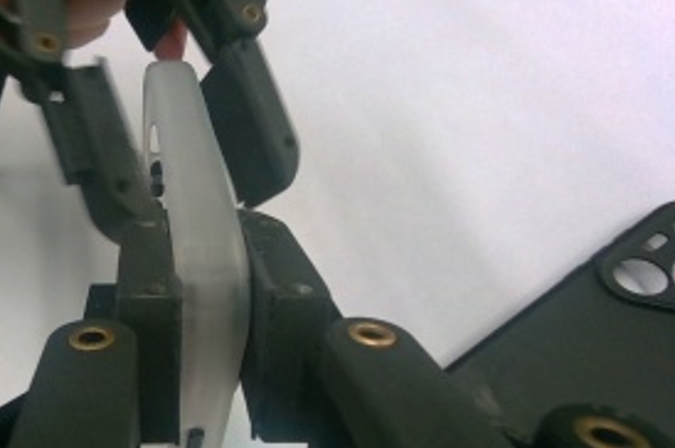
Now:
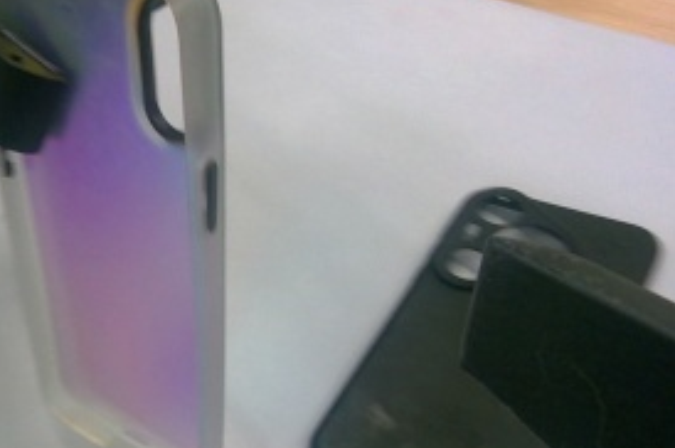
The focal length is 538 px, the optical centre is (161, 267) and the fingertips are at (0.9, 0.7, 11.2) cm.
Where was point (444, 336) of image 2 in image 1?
[584, 341]
